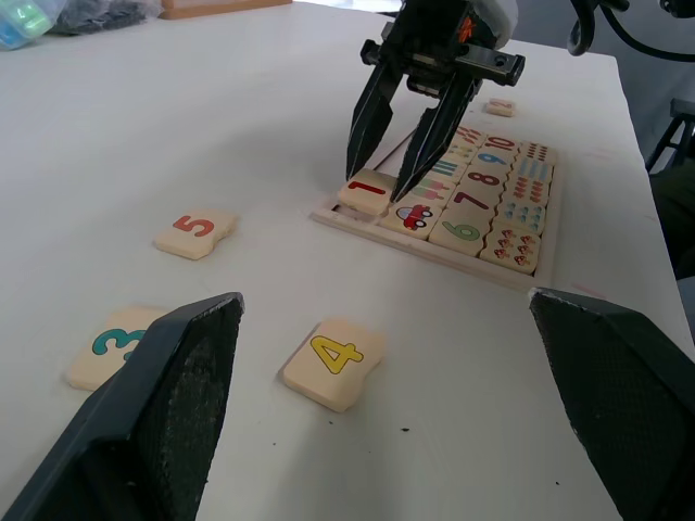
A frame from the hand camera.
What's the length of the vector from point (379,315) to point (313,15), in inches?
28.5 in
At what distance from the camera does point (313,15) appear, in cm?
74.2 cm
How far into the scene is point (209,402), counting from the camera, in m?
0.079 m
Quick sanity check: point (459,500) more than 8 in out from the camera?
no
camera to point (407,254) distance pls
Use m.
0.218 m
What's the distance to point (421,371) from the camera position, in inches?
6.3 in
